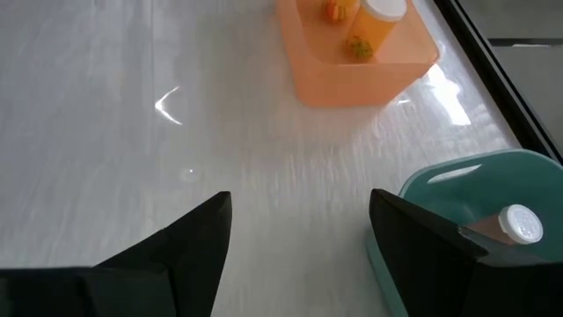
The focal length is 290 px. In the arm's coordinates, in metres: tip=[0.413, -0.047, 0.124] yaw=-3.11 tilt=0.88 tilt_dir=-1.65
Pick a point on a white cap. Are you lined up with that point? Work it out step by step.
White cap: at (521, 224)
Going straight down, the gripper lands at: (270, 261)
Error right in the image ≈ 0.159 m
Error up in the image ≈ 0.016 m
Image right, in the arm's axes = (cos(yaw), sin(yaw)) = (cos(-3.11), sin(-3.11)) = (-1.000, -0.032)
Image up, in the arm's axes = (-sin(yaw), cos(yaw)) = (0.032, -1.000)
Move = error right × image right + error up × image up = 0.159 × (-1.000, -0.032) + 0.016 × (0.032, -1.000) = (-0.158, -0.021) m
Goal = tip + move = (0.413, -0.047) + (-0.158, -0.021) = (0.255, -0.068) m
Distance to move = √((-0.158)² + (-0.021)²) = 0.159 m
Lined up (within 0.02 m)? 0.159 ≥ 0.02, so no
